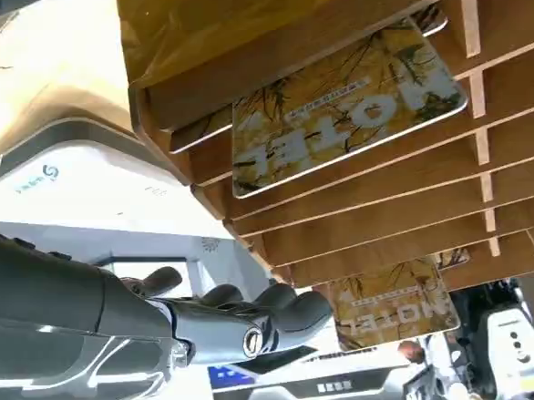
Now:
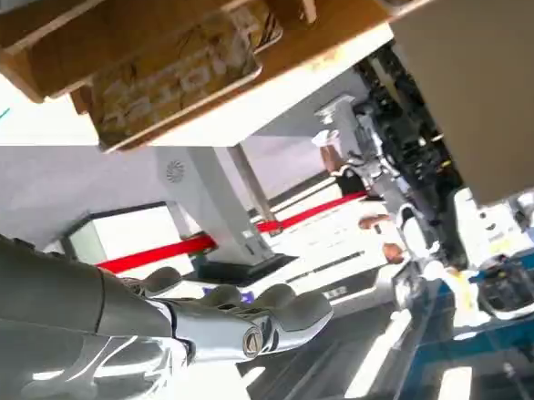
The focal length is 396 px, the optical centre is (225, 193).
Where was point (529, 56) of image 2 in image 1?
out of view
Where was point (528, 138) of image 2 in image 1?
out of view
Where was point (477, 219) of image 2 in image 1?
[510, 347]
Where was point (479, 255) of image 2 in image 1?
[509, 388]
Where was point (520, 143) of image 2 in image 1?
out of view
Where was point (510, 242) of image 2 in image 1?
out of view
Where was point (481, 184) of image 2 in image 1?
out of view
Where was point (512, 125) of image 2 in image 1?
out of view
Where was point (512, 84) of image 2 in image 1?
out of view
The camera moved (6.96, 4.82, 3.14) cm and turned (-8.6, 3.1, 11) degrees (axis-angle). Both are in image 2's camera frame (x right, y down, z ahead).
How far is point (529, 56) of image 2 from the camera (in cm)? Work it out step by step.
Same point in image 1: out of view, so can't triangulate
Depth ≈ 25.8 cm
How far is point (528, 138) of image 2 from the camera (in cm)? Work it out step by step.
Same point in image 1: out of view, so can't triangulate
Depth ≈ 25.1 cm
